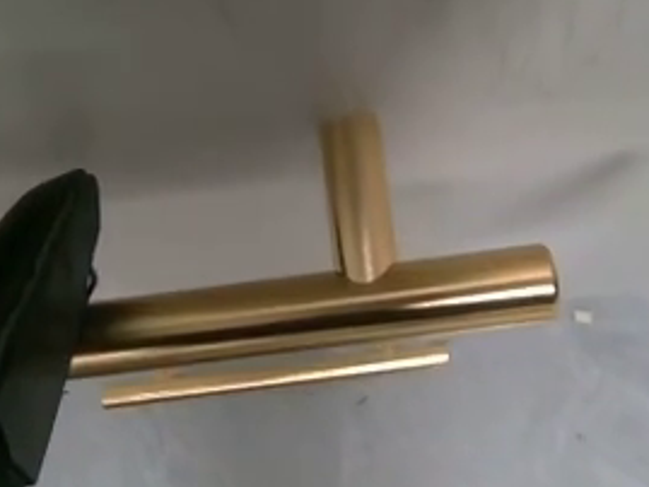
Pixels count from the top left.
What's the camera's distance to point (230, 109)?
about 5.7 inches
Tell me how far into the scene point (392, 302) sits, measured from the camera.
about 5.1 inches
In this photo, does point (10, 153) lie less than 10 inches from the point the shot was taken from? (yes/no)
yes
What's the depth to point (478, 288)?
about 5.1 inches
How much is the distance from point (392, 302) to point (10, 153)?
about 3.0 inches
